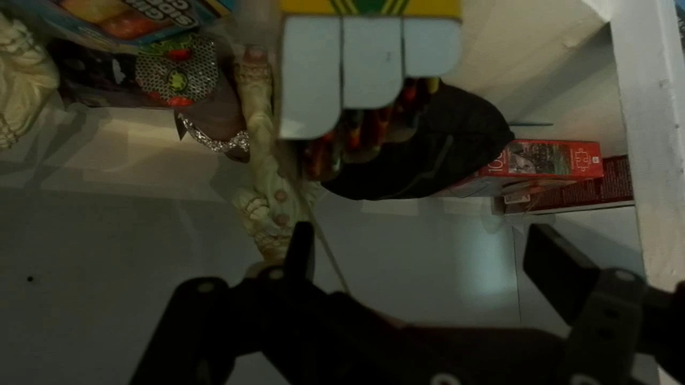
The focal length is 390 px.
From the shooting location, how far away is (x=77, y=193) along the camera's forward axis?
40.6 cm

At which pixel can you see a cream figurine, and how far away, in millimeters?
[263, 124], 308 millimeters

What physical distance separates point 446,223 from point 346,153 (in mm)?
600

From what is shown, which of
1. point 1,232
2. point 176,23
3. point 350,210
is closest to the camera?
point 176,23

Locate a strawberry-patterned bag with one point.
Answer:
(177,69)

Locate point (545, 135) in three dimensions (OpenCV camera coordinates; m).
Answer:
(0.267, -0.079, 0.526)

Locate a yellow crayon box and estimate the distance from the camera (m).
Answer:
[312,74], 0.116 m

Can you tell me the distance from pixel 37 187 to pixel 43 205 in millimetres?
18

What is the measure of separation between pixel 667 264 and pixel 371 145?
0.666 ft

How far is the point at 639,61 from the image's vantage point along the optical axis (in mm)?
255

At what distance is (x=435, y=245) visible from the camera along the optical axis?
71.3cm

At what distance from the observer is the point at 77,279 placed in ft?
1.291

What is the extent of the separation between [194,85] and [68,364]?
1.062 feet

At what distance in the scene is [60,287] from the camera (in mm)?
385

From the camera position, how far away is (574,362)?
7.3cm

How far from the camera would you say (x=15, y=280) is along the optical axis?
366 mm

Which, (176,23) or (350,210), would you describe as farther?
(350,210)

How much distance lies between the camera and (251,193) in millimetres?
297

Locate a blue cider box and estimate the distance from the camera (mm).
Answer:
[134, 19], 203 mm

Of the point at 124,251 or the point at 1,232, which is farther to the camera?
the point at 124,251

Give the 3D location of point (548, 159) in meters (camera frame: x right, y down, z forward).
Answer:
(0.285, -0.049, 0.553)

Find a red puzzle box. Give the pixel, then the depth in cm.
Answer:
(557,160), 55.6 cm
